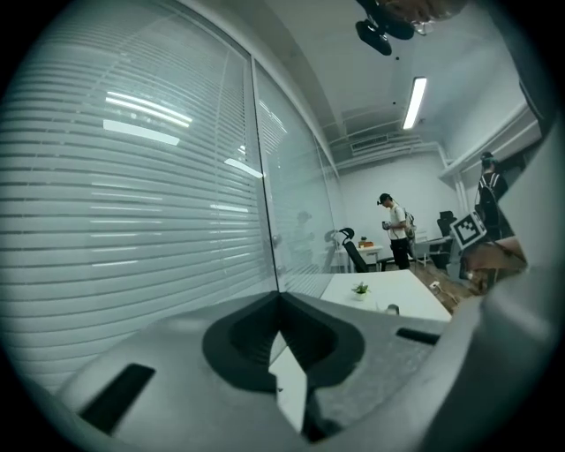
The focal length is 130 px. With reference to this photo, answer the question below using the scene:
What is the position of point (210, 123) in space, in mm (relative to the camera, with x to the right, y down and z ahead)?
(-200, -291, 296)

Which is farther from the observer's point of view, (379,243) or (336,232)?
(379,243)

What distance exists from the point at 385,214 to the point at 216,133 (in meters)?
3.561

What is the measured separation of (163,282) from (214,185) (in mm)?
235

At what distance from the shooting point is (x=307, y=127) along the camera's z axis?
125.8 centimetres

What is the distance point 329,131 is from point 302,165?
2.616 m

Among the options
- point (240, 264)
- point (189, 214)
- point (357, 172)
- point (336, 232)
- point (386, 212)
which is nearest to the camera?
point (189, 214)

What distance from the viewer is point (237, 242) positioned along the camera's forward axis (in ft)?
1.103

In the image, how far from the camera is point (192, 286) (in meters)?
0.222

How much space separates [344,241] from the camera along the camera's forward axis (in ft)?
5.132

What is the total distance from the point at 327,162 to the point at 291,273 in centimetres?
182.0

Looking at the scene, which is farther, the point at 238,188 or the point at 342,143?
the point at 342,143

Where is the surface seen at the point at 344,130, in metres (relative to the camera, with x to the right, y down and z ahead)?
(1.338, -2.022, 2.310)

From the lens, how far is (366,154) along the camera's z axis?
8.303ft

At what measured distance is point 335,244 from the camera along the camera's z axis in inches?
49.43

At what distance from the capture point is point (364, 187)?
9.691ft

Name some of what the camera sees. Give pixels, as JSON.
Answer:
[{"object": "person", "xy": [397, 230]}]

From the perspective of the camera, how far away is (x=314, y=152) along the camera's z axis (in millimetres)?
1250
